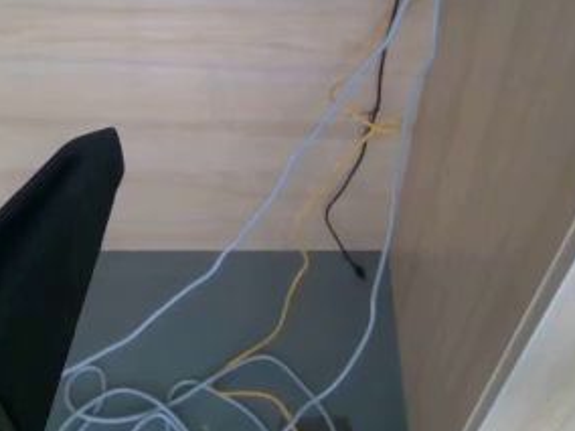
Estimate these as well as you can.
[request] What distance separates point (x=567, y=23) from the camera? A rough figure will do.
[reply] 46 centimeters.
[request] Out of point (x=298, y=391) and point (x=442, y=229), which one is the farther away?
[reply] Point (x=298, y=391).
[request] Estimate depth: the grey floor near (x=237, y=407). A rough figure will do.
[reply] 102 centimeters.
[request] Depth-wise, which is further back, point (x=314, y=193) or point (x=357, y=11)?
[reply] Point (x=314, y=193).
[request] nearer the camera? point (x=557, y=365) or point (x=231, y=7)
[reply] Point (x=557, y=365).
